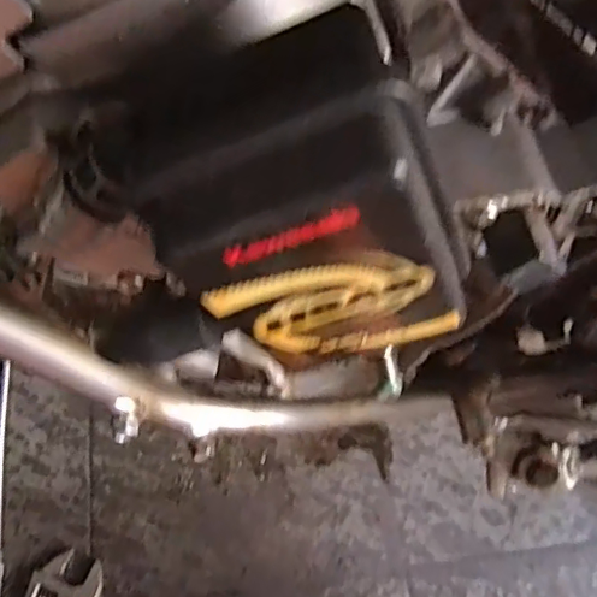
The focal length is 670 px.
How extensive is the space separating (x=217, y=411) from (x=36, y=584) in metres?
0.36

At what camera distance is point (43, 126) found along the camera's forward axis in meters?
0.19

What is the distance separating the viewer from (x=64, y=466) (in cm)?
67.8

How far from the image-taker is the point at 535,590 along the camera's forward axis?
25.30 inches

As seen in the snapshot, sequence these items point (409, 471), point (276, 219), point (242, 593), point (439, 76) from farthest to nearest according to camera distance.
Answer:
point (409, 471) > point (242, 593) > point (439, 76) > point (276, 219)

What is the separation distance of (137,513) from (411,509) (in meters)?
0.27

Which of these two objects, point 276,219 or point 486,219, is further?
point 486,219

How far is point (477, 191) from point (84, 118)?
0.14m

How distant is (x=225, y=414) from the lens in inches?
15.18

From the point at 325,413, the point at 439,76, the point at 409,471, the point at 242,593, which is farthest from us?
the point at 409,471

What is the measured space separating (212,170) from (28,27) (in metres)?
0.08

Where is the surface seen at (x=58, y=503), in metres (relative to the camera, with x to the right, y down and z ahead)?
(-0.241, 0.206, 0.661)

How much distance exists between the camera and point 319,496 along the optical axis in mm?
679

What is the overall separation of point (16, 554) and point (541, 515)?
514mm

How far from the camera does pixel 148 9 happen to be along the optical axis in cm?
17.1

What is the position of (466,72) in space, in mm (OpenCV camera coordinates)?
(58, -78, 238)

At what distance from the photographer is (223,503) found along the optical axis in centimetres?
66.8

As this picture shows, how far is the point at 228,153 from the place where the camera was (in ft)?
0.48

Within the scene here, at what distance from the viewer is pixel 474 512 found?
0.68 meters

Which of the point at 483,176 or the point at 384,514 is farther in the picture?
the point at 384,514

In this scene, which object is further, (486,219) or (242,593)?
(242,593)

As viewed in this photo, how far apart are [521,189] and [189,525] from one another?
0.52 meters

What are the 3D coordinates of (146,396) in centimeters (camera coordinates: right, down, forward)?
(-7.9, 5.1, 34.2)
